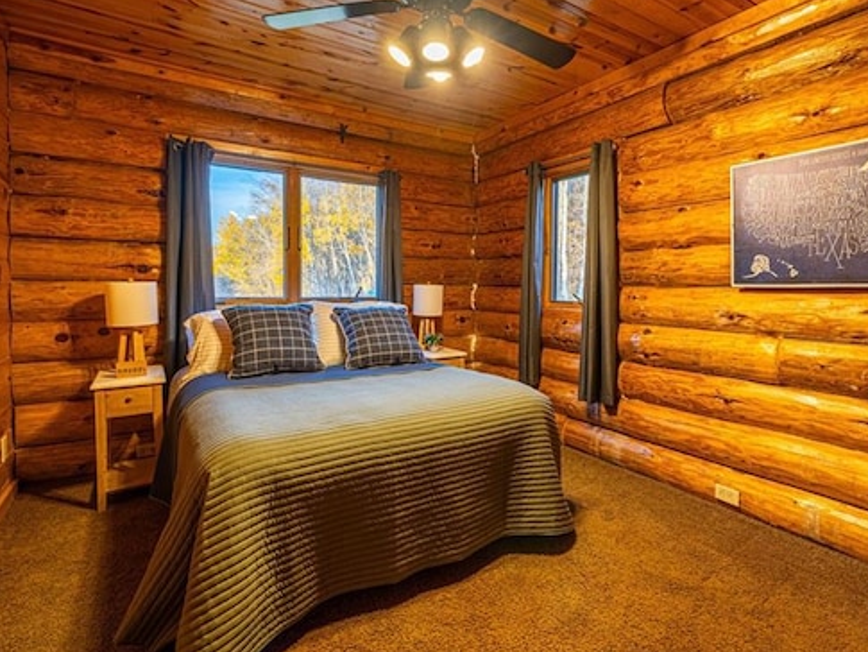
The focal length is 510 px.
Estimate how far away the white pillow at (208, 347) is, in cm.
283.0
